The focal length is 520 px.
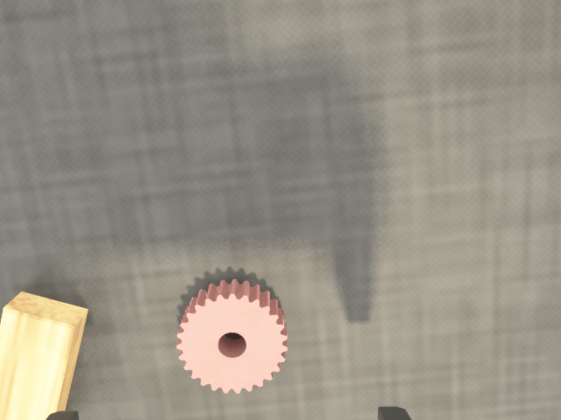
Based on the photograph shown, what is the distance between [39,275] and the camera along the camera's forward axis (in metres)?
0.15

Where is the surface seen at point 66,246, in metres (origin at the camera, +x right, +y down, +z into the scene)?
(-0.062, 0.011, 0.148)

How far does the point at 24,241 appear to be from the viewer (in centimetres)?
14.7

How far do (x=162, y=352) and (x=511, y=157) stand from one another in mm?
117

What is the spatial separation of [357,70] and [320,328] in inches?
3.00

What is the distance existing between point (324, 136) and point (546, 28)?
0.06 metres

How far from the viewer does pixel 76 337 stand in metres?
0.15

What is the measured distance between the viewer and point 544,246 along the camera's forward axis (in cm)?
15.2

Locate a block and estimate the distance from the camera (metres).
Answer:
(34, 358), 0.143 metres

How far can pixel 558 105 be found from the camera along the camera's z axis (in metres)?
0.14

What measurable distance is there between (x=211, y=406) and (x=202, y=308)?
0.133 feet

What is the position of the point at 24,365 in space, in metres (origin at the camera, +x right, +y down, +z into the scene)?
(-0.072, 0.044, 0.144)

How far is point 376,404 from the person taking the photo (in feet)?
0.54

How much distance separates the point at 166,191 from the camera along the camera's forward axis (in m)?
0.14

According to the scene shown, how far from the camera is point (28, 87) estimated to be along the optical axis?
0.447ft

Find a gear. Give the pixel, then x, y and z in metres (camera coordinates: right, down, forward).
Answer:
[227,353], at (-0.015, 0.041, 0.149)
